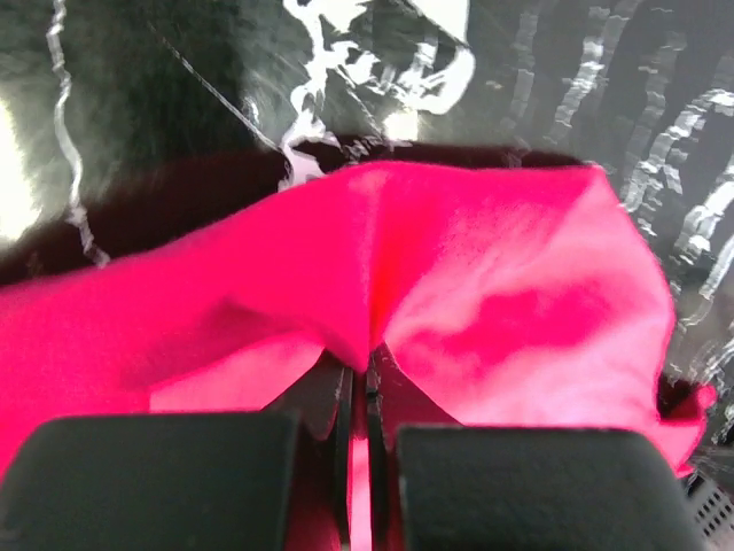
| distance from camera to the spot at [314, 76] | 11.9 centimetres |
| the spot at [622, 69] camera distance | 15.9 centimetres |
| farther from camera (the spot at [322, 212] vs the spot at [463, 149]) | the spot at [463, 149] |
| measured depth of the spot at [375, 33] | 11.9 centimetres |
